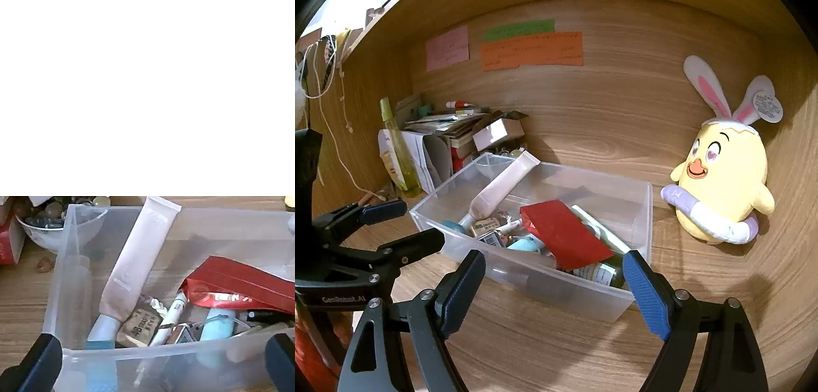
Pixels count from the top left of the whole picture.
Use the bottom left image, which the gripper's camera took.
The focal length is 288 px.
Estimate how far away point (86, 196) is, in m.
0.314
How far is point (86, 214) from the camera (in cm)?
25.6
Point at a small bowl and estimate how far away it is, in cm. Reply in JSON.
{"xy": [52, 234], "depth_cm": 26.9}
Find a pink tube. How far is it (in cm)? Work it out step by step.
Position in the image: (139, 257)
Endpoints: (115, 264), (146, 278)
Span in the image = √((146 - 115)² + (278 - 264)²) = 34 px
Physical span ≈ 2.9 cm
Distance = focal length × physical span / span in the image = 288 × 2.9 / 34 = 24.6 cm
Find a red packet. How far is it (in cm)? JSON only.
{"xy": [253, 288], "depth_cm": 23.1}
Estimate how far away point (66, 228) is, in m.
0.219
